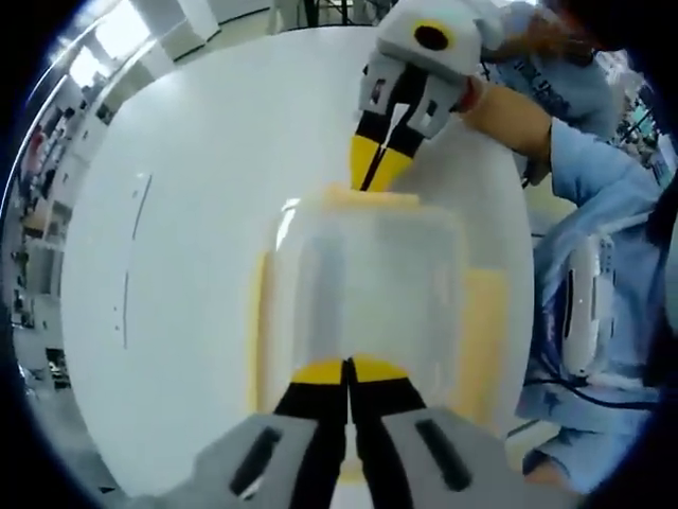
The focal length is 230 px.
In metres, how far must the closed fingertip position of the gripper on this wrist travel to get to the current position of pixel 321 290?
0.084

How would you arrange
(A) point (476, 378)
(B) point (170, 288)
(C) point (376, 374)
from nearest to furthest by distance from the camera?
(C) point (376, 374)
(A) point (476, 378)
(B) point (170, 288)

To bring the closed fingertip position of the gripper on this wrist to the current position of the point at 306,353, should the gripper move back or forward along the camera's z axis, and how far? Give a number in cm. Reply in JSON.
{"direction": "forward", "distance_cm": 6.8}

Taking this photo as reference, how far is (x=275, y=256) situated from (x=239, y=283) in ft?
0.160

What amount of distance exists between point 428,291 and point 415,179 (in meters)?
0.117

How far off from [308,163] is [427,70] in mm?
159

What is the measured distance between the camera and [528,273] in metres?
0.194

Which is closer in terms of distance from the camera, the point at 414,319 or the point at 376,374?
the point at 376,374

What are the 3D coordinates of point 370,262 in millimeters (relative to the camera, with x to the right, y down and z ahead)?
(24, 8, 207)

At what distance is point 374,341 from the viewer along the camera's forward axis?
19.2cm

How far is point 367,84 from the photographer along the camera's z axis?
13.4cm

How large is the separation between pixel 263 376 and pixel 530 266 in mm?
320

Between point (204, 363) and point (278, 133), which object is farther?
point (278, 133)

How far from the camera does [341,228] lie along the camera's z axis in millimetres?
215

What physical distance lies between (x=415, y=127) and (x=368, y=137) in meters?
0.037

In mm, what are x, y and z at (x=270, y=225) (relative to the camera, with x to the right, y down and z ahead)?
(-76, -29, 220)

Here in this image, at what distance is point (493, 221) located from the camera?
0.684 feet

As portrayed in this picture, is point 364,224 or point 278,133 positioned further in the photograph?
point 278,133

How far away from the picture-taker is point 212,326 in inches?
7.94

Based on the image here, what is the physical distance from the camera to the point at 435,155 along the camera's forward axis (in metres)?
0.228

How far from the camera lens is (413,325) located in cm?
19.3

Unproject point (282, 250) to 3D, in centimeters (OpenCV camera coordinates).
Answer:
(-6.1, -0.3, 21.4)

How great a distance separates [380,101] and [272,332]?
0.221m

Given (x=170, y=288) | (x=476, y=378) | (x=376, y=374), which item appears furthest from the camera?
(x=170, y=288)

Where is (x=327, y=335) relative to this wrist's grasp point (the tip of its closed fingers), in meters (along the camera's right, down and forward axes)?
(-0.013, 0.025, 0.071)

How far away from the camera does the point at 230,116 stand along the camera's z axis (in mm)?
263

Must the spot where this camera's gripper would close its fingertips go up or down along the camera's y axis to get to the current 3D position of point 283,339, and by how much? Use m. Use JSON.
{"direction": "down", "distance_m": 0.032}
